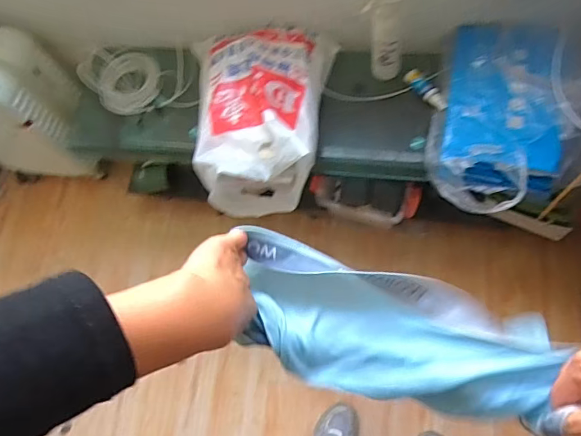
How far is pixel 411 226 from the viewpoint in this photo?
129.1 centimetres

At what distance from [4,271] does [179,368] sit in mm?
683

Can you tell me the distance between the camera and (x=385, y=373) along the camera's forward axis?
35.7 centimetres

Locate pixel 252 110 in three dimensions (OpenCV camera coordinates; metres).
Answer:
(-0.081, -0.226, 0.950)

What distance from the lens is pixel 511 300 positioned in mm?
1194

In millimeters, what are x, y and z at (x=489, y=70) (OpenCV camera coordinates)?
(413, -307, 937)

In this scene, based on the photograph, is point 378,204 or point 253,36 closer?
point 253,36

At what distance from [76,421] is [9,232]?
67.1 cm

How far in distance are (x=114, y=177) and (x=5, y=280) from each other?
1.539 feet

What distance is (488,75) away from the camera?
3.064ft

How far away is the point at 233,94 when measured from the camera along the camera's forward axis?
0.97 m

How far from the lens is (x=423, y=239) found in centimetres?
129.2

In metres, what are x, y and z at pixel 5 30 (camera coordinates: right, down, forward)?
(-0.686, -0.451, 1.083)

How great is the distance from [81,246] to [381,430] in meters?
1.05

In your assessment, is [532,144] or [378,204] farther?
[378,204]

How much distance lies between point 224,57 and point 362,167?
1.331ft

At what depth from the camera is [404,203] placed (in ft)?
3.62

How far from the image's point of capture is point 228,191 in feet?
3.42

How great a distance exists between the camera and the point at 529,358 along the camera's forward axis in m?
0.35

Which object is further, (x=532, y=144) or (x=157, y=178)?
(x=157, y=178)

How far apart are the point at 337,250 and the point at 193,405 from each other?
1.942 ft

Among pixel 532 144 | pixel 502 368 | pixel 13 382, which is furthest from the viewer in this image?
pixel 532 144

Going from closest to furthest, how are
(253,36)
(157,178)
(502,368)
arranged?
(502,368), (253,36), (157,178)
